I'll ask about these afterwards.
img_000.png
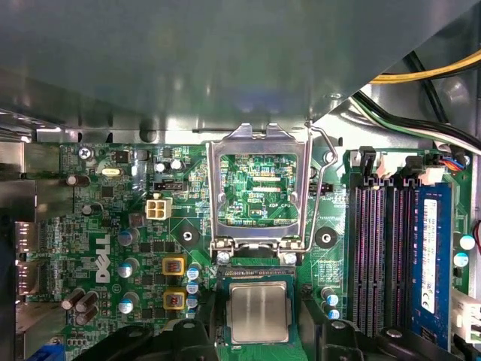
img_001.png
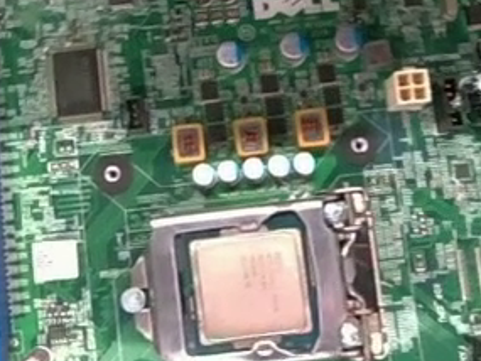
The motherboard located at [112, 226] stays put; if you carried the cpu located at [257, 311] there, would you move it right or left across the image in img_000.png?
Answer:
left
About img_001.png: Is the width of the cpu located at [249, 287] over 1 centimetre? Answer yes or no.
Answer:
yes
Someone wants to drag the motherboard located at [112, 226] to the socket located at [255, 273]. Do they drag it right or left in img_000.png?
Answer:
right
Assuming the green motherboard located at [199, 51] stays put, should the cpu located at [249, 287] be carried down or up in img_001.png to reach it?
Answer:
up
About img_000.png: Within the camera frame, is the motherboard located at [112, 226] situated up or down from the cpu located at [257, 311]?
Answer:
up
